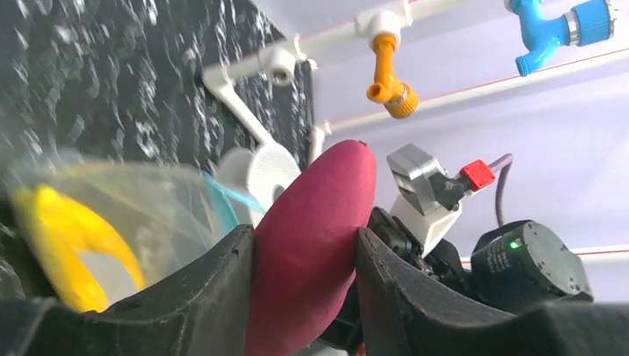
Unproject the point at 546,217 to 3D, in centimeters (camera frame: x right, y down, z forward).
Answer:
(47.2, 8.1, 76.6)

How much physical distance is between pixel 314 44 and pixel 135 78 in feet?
0.773

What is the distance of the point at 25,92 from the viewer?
0.350 meters

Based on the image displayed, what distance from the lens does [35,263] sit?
13.16 inches

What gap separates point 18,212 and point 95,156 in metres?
0.100

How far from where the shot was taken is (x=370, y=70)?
102.6 cm

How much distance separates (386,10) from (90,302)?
441 mm

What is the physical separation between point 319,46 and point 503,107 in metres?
0.530

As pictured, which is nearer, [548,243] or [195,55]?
[548,243]

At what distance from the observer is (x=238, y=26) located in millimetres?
723

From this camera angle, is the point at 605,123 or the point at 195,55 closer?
the point at 195,55

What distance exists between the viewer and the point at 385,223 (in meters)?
0.284

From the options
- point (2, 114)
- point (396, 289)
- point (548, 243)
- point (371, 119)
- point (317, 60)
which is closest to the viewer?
point (396, 289)

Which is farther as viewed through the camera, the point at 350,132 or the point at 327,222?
the point at 350,132

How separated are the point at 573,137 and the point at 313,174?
2.713ft

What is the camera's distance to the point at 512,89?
2.764 ft

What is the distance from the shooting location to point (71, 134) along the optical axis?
385 millimetres

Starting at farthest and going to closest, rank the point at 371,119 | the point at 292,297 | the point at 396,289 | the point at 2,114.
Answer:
the point at 371,119, the point at 2,114, the point at 292,297, the point at 396,289

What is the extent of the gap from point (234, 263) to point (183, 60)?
53.4 cm

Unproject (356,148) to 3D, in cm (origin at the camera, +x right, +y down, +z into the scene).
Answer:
(1.7, -1.2, 15.3)

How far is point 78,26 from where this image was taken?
0.411 meters

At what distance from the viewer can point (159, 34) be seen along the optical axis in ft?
1.722

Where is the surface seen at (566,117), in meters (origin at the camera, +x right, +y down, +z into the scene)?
(0.524, -0.126, 0.785)
